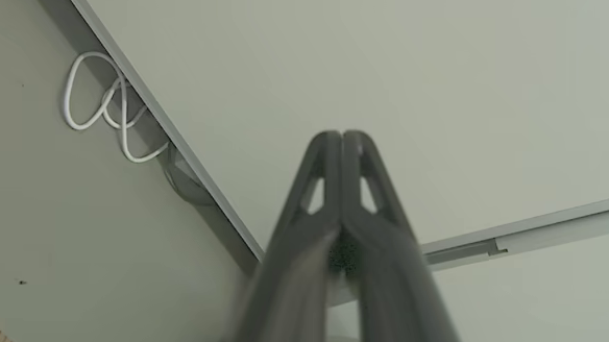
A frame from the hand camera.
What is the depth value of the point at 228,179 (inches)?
around 35.5 inches
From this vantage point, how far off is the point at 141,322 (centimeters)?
around 79.0 centimeters
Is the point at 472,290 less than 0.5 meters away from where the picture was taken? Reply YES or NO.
NO
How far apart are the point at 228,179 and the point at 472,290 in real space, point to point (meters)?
around 0.512 meters
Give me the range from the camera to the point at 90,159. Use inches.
around 30.6 inches
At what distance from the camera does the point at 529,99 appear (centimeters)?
around 72.2 centimeters
